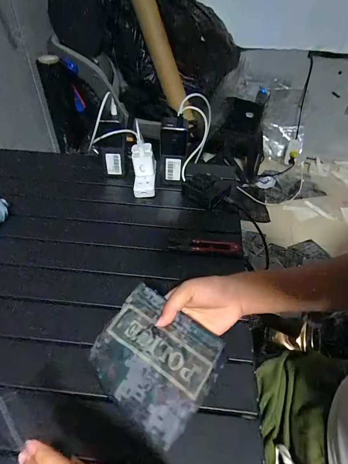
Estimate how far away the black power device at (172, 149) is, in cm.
58.3
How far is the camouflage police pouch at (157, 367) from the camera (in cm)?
31.4
